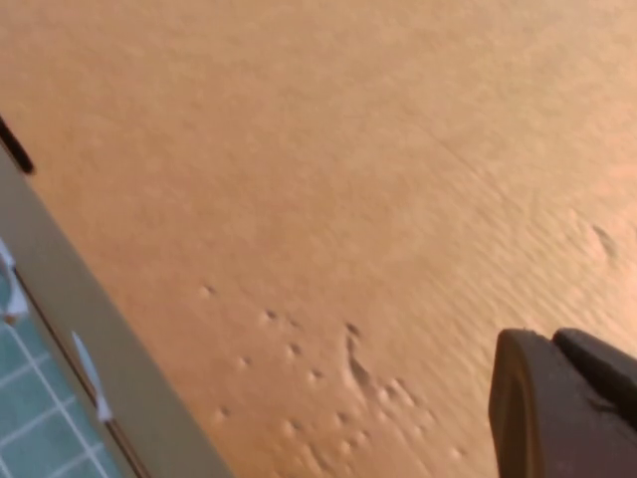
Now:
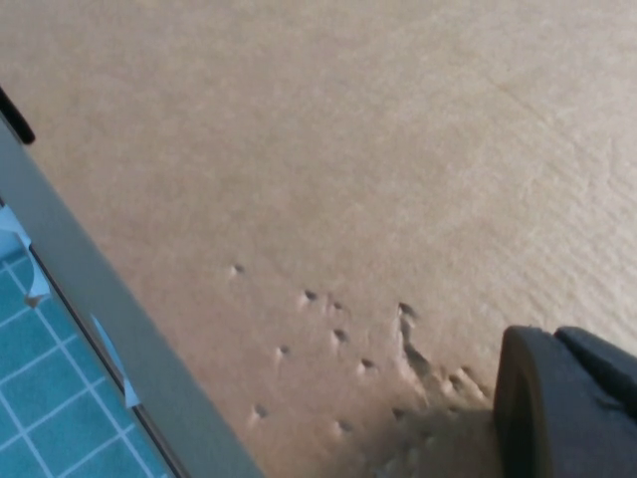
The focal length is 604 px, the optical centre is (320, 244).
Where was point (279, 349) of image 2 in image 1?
[242, 359]
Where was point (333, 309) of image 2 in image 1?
[290, 326]
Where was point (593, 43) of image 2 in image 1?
[523, 107]
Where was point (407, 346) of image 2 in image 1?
[351, 360]
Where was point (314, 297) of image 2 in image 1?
[273, 316]
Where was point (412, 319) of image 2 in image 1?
[356, 337]
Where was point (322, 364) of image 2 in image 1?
[279, 373]
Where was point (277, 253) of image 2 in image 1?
[243, 278]
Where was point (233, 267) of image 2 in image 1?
[205, 288]
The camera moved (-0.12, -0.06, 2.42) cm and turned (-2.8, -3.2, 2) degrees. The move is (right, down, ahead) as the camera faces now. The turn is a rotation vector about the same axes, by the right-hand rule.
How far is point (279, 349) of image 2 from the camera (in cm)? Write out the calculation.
Match in image 1: (242, 359)
Lens distortion: small
Corrected for the turn = (242, 359) rotated by (2.8, 3.2, -2) degrees = (280, 330)
Parallax in y = 330 - 349 = -19 px
Pixels from centre = 330 - 244 = 86 px
Depth = (focal length * move down - pixels from centre * move ahead) / parallax = (604 * (-0.06) - 86 * 2.42) / (-19) = (-36.24 - 208.12) / (-19) = -244.36 / (-19) = 12.9 cm
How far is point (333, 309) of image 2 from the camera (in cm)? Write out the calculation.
Match in image 1: (290, 326)
Lens distortion: small
Corrected for the turn = (290, 326) rotated by (2.8, 3.2, -2) degrees = (326, 296)
Parallax in y = 296 - 309 = -13 px
Pixels from centre = 296 - 244 = 52 px
Depth = (focal length * move down - pixels from centre * move ahead) / parallax = (604 * (-0.06) - 52 * 2.42) / (-13) = (-36.24 - 125.84) / (-13) = -162.08 / (-13) = 12.5 cm
